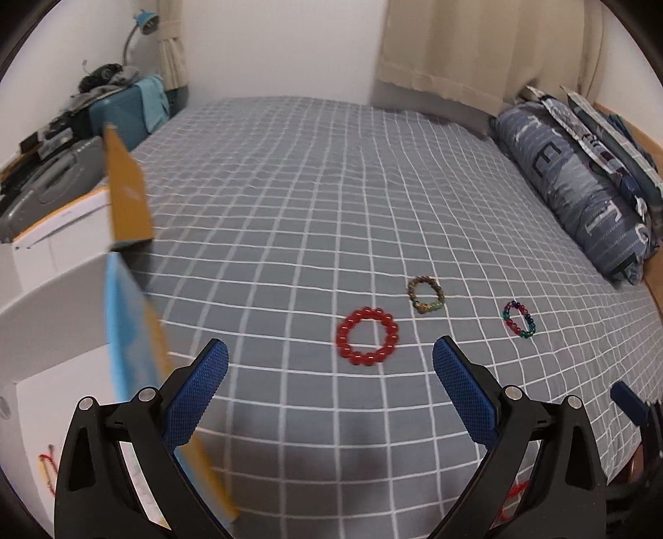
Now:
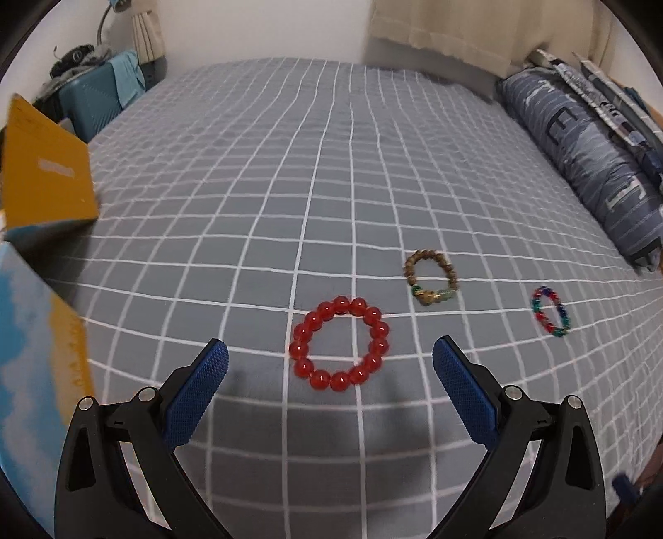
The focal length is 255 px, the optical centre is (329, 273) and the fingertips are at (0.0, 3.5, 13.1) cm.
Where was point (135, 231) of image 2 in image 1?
[198, 254]
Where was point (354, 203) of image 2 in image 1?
[370, 242]
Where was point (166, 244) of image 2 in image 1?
[231, 266]
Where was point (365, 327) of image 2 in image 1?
[383, 326]
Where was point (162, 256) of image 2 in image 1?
[228, 275]
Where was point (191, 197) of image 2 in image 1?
[243, 230]
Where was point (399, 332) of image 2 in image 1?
[405, 330]
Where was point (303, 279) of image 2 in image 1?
[340, 296]
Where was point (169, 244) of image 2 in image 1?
[233, 266]
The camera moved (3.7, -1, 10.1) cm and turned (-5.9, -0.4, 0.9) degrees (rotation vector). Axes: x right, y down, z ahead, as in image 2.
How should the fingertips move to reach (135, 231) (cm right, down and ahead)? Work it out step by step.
Match in image 1: (198, 254)
Lens distortion: too large to triangulate
Depth ~ 23.0 cm
Right of the camera ~ -22.5 cm
Down from the camera ~ -4.9 cm
From the fingertips = (right, down, depth) - fingertips = (-22.5, -4.9, 23.0) - (0.0, 3.5, 13.1) = (-22.5, -8.4, 9.9) cm
If I closed now, would that point be between the fingertips? no
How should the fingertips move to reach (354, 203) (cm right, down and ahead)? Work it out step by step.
Match in image 1: (370, 242)
Lens distortion: small
Without the rotation = (370, 242) rotated by (5.9, 0.4, -0.9) degrees = (372, 214)
Parallax in x = 372 - 354 = 18 px
Pixels from centre = 372 - 329 = 43 px
Depth = (focal length * move right - pixels from centre * move ahead) / parallax = (255 * 3.7 - 43 * 10.1) / 18 = (943.5 - 434.3) / 18 = 509.2 / 18 = 28.3 cm
Right of the camera = (x - centre x) * depth / focal length = (354 - 329) * 28.3 / 255 = 2.8 cm
Down from the camera = (y - centre y) * depth / focal length = (203 - 273) * 28.3 / 255 = -7.8 cm
From the fingertips = (right, down, depth) - fingertips = (2.8, -7.8, 28.3) - (0.0, 3.5, 13.1) = (2.8, -11.3, 15.2) cm
If I closed now, would that point be between the fingertips? no
